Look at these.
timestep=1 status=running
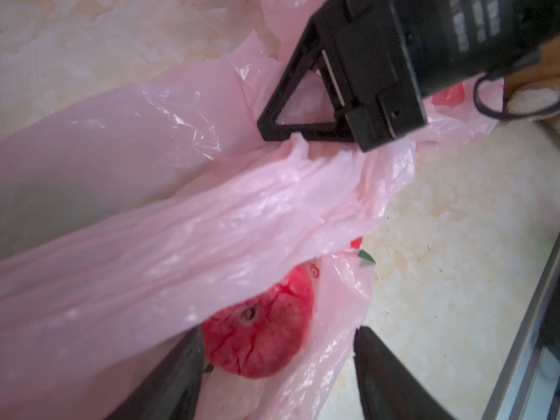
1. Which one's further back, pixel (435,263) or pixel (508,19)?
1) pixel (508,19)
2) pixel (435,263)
2
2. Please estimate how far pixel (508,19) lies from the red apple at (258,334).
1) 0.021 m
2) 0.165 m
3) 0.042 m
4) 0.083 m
2
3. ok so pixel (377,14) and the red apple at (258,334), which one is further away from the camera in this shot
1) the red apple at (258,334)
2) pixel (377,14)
1
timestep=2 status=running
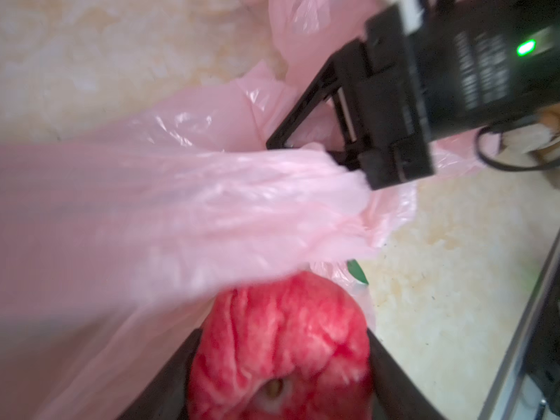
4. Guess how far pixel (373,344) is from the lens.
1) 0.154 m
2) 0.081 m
2
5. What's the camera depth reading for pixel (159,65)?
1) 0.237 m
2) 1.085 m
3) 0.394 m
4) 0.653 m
1
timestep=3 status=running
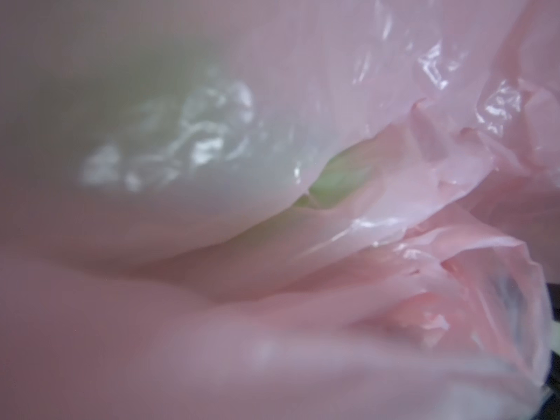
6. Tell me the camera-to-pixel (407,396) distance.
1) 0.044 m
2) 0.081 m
2
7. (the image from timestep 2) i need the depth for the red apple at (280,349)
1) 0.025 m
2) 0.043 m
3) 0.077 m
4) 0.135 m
3
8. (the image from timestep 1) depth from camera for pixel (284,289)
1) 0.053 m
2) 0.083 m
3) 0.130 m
3
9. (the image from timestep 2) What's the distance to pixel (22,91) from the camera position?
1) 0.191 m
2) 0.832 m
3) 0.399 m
1
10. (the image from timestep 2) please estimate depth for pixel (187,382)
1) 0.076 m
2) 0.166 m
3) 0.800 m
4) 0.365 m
1
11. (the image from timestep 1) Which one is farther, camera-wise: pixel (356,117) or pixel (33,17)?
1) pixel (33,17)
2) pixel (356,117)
1
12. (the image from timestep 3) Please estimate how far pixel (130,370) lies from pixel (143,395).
0.008 m
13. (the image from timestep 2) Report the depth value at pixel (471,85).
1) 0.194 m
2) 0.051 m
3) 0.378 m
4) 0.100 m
4
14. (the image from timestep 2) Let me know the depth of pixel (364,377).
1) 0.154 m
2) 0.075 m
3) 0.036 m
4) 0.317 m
2
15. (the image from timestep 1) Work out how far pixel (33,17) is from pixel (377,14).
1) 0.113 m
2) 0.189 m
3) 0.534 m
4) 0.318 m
4
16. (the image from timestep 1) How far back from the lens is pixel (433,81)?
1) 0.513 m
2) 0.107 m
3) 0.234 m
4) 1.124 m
2
